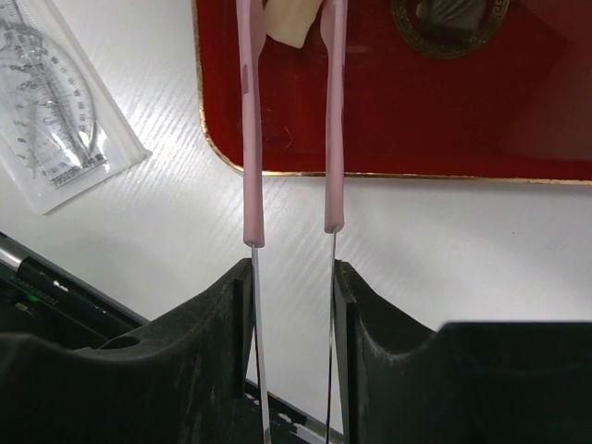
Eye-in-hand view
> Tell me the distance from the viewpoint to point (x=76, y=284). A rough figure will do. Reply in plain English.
I'd estimate 27 cm.
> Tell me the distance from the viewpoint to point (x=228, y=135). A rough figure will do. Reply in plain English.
I'd estimate 21 cm.
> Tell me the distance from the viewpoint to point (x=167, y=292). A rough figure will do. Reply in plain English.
I'd estimate 26 cm.
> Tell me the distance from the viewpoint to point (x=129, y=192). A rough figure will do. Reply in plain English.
I'd estimate 24 cm.
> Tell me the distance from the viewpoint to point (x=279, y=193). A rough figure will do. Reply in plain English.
I'd estimate 23 cm.
